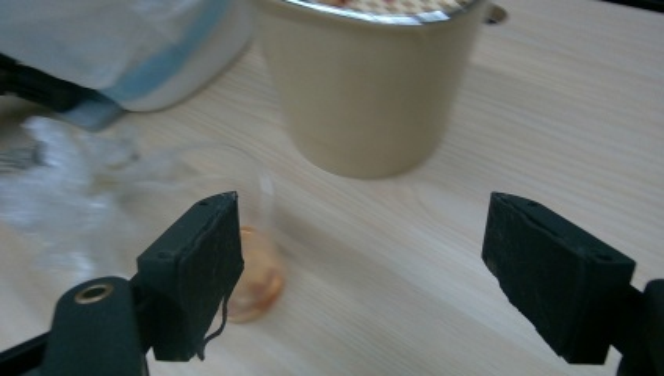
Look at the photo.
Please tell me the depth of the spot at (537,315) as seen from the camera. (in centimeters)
7.6 centimeters
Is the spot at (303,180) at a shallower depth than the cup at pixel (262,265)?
No
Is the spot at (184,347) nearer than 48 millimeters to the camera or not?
No
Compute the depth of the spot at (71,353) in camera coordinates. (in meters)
0.049 meters
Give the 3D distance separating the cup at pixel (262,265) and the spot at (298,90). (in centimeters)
11.3 centimeters
